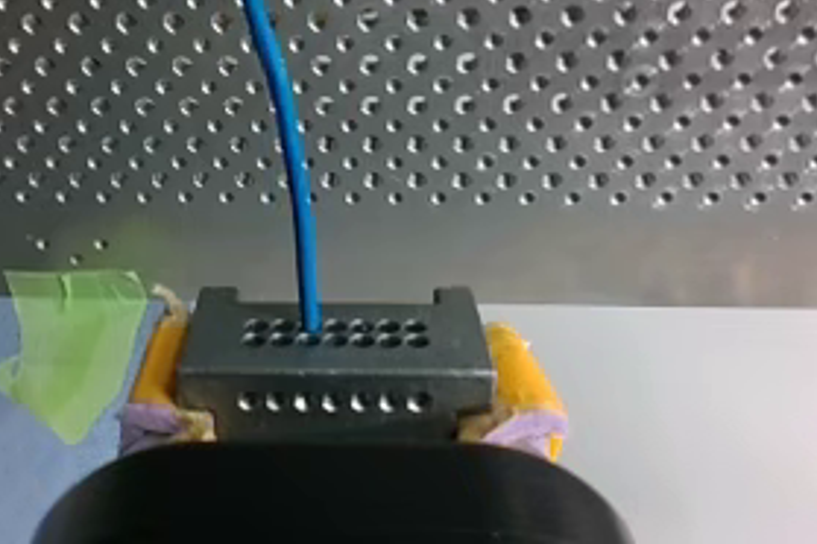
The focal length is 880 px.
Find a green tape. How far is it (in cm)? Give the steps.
Pixel: (77, 308)
Endpoints: (55, 432), (79, 273)
Span in the image = √((79 - 55)² + (432 - 273)²) = 161 px
Actual span ≈ 8.3 cm
Distance from the camera = focal length · actual span / span in the image = 880 · 8.3 / 161 = 45.4 cm
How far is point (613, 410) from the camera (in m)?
0.51
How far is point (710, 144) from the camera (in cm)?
38.2
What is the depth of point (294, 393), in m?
0.12
